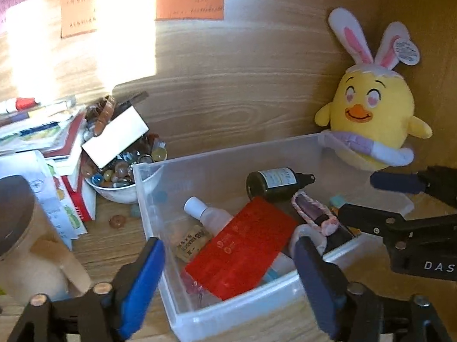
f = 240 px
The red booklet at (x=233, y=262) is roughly 5.2 centimetres across.
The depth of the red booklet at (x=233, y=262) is 18.6 centimetres.
